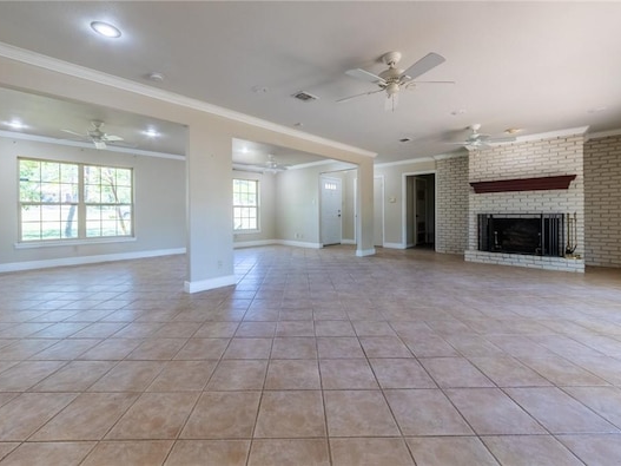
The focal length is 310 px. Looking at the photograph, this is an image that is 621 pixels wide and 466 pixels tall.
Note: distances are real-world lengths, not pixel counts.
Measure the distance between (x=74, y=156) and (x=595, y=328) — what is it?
28.2 ft

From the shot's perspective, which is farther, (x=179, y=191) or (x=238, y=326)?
(x=179, y=191)

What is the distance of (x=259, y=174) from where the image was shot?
32.1ft

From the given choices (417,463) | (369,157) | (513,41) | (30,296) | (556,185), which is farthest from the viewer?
(369,157)

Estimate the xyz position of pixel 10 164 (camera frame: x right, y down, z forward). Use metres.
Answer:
(-5.56, -1.26, 5.53)

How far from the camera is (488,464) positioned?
1.33m

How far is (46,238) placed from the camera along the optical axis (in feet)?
19.7

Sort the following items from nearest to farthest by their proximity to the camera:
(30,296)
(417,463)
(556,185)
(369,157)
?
1. (417,463)
2. (30,296)
3. (556,185)
4. (369,157)

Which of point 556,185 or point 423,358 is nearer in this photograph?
point 423,358

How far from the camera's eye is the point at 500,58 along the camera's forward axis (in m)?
3.07

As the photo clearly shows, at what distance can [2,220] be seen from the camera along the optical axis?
5.47 meters

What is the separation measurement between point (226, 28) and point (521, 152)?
631 cm

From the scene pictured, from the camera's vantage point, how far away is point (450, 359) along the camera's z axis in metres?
2.30

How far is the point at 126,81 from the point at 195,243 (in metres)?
2.05

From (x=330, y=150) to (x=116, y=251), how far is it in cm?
535

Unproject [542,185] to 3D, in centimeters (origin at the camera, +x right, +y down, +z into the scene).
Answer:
(442, -90, 598)

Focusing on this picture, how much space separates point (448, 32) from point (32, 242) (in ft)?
24.7

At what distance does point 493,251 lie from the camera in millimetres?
6715

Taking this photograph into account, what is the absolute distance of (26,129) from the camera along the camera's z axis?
5.31 meters

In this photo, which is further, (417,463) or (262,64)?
(262,64)

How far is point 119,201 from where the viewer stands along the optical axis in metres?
6.96

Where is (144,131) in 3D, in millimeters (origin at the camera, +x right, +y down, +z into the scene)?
(-3004, -1826, 5462)

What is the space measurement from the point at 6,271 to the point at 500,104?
28.5 ft
